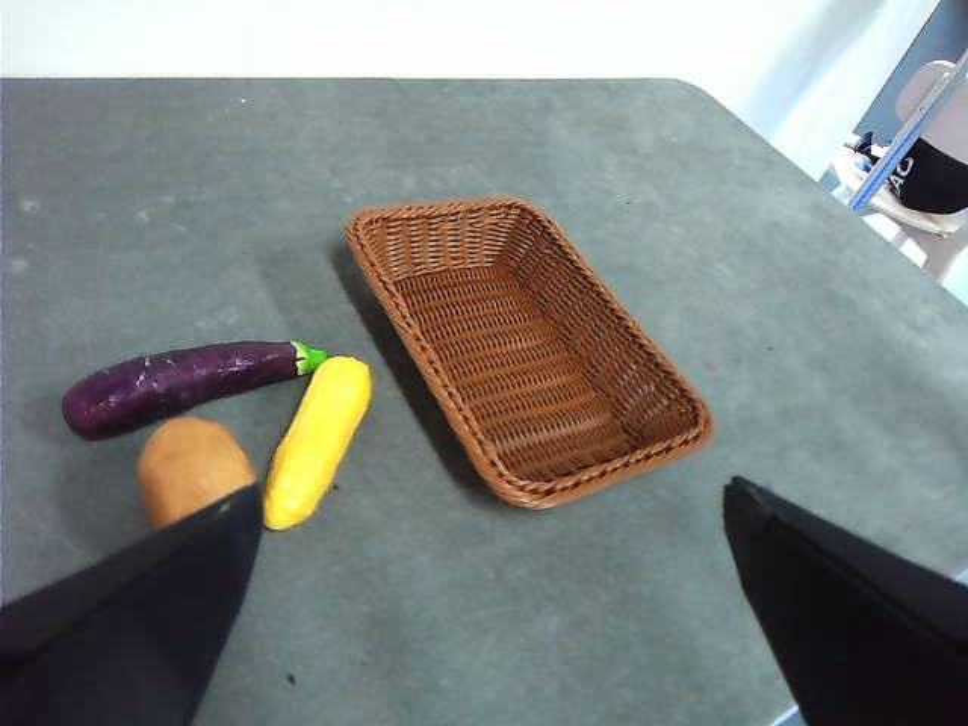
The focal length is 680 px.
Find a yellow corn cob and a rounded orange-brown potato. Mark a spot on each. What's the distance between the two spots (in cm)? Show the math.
Yellow corn cob: at (315, 439), depth: about 43.0 cm
Rounded orange-brown potato: at (194, 468), depth: about 37.1 cm
Gap across the image: about 5.0 cm
Depth gap = 43.0 - 37.1 = 5.9 cm
Total distance = sqrt(gap across the image^2 + depth gap^2) = sqrt(5.0^2 + 5.9^2) = 7.7 cm
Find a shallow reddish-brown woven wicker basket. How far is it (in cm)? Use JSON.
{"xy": [522, 341], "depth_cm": 58.8}
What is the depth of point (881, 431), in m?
0.65
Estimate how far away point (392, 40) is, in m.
0.81
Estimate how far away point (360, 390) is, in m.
0.47
